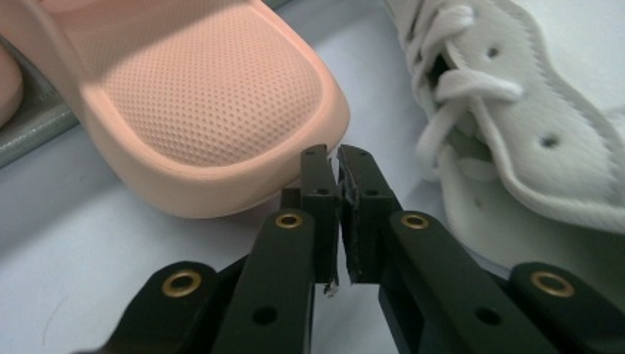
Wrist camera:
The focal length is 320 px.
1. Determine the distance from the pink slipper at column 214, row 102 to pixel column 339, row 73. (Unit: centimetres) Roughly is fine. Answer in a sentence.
From the pink slipper at column 214, row 102 to pixel column 339, row 73 it is 9 cm.
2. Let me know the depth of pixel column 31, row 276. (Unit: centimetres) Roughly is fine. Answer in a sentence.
In this image, the depth of pixel column 31, row 276 is roughly 12 cm.
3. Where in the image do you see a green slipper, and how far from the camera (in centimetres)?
This image doesn't seem to have a green slipper in it.
